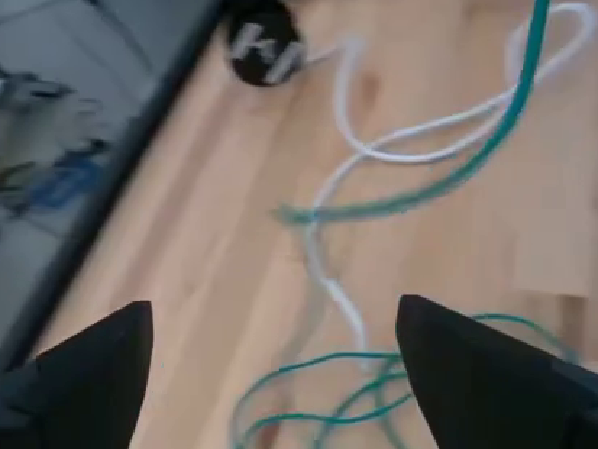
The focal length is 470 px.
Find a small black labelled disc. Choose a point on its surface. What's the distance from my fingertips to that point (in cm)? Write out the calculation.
Where the fingertips would meet: pixel (280, 324), depth ≈ 11.0 cm
Small black labelled disc: pixel (267, 51), depth ≈ 40.3 cm
Forward = object depth - fingertip depth = 40.3 - 11.0 = 29.3 cm
Right of the fingertips ≈ 1.6 cm
Down from the fingertips ≈ -18.3 cm
Straight-line distance = √(forward² + right² + down²) = √(29.3² + 1.6² + (-18.3)²) = 34.6 cm
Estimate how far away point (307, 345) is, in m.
0.277
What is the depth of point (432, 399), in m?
0.093
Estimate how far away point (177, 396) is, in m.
0.298
